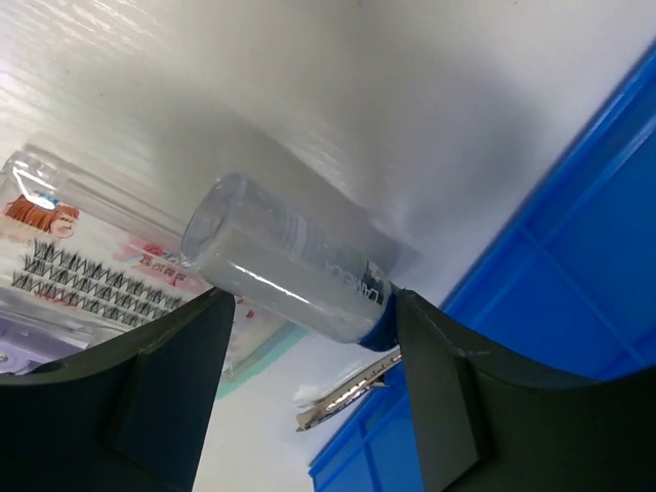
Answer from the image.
Horizontal alignment with the blue tray at (561,291) requires moving which way, left or right?
=> Right
right shift needed to reach the small silver clip?
=> Yes
